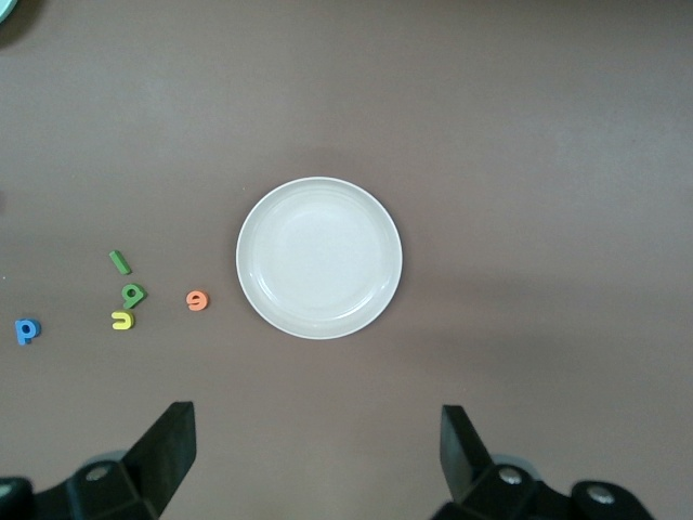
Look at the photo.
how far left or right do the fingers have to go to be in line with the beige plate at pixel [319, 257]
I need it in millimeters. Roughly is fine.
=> Left 22 mm.
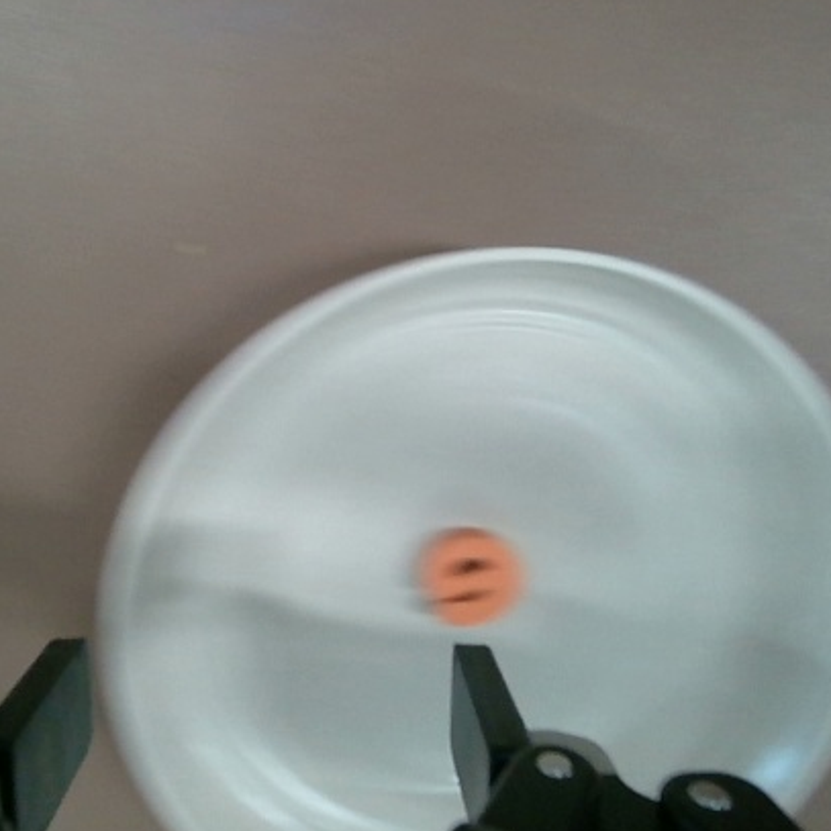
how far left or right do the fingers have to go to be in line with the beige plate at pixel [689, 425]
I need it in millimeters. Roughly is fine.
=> Right 107 mm.
